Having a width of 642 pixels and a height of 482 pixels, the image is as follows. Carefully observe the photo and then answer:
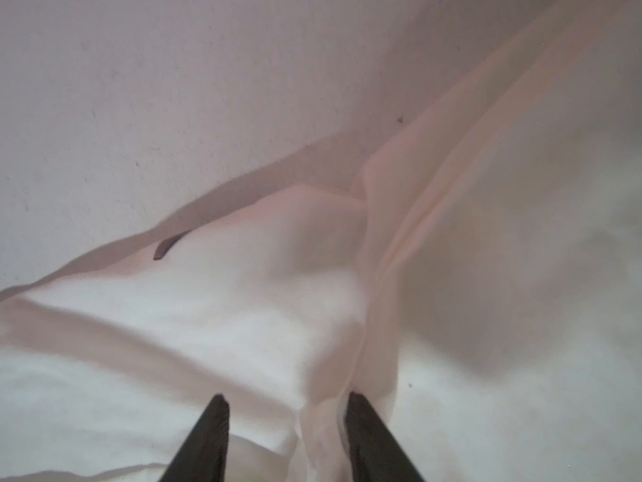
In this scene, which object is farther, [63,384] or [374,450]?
[63,384]

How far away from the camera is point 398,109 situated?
0.125 meters

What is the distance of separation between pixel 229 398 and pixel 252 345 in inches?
1.18

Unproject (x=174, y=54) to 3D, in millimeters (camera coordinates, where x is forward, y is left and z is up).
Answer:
(137, 71, 85)

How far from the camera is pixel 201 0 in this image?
13.2cm

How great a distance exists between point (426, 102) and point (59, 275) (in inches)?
8.38

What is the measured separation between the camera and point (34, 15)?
14.8cm

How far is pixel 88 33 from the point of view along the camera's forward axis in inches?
5.65

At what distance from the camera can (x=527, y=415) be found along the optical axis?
0.383 ft

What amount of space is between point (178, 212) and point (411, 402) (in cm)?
13.5

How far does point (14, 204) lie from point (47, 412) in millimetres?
124

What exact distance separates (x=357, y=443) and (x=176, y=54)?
165mm

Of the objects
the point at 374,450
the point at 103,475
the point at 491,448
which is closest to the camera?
the point at 374,450

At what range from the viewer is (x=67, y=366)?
14.9cm

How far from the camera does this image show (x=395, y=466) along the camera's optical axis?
0.220 ft

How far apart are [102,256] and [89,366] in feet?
0.181

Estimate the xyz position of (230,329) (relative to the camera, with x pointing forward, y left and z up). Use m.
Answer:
(0.137, 0.043, -0.039)

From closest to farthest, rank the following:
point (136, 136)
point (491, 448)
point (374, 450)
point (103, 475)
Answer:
point (374, 450), point (491, 448), point (136, 136), point (103, 475)

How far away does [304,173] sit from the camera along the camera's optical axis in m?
0.134

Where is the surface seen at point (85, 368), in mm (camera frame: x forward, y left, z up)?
(147, 127, -64)

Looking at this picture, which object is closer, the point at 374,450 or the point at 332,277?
the point at 374,450

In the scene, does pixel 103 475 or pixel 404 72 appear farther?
pixel 103 475

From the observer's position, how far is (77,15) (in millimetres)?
144
